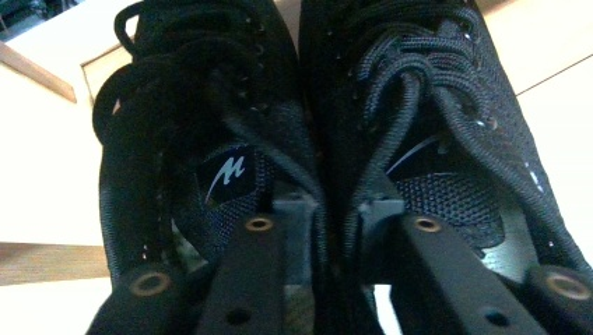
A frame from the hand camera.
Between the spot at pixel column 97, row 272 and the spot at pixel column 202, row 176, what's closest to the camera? spot at pixel column 202, row 176
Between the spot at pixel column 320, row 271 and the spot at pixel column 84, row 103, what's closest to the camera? spot at pixel column 320, row 271
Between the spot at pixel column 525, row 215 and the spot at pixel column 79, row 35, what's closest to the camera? spot at pixel column 525, row 215
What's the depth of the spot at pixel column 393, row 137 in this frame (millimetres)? 83
